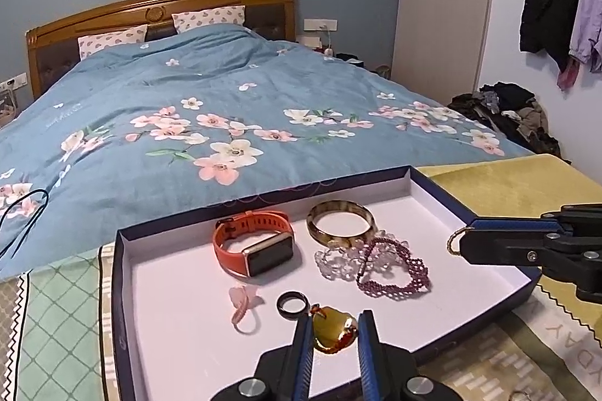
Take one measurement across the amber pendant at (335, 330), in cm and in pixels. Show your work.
Physical span: about 1.7 cm
Edge pixels: (332, 308), (338, 352)
Apparent span = sqrt((338 - 332)^2 + (352 - 308)^2) = 44 px
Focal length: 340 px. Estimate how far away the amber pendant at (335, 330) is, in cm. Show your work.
Depth = focal length * physical span / apparent span = 340 * 1.7 / 44 = 13.1 cm
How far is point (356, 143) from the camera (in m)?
0.658
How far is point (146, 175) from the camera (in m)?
0.454
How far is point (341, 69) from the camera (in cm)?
123.7
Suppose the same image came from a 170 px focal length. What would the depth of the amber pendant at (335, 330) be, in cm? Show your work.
Depth = focal length * physical span / apparent span = 170 * 1.7 / 44 = 6.6 cm
